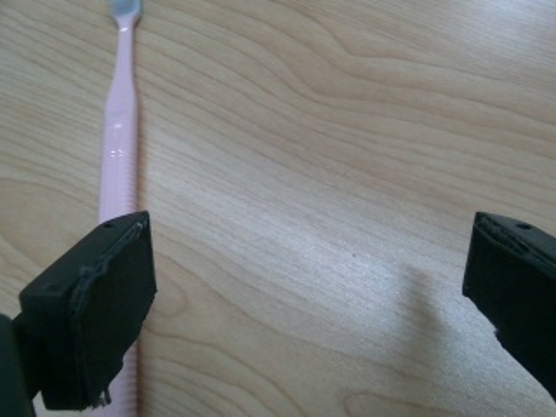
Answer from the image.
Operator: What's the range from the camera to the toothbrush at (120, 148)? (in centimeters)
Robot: Around 13.5 cm
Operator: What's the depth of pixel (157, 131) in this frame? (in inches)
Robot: Around 5.7 in
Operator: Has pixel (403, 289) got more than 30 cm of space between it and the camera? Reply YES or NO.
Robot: NO
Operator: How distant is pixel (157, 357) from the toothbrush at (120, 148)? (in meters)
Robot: Around 0.073 m
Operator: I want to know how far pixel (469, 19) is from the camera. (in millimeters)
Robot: Around 162 mm
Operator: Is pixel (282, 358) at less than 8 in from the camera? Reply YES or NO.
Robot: YES
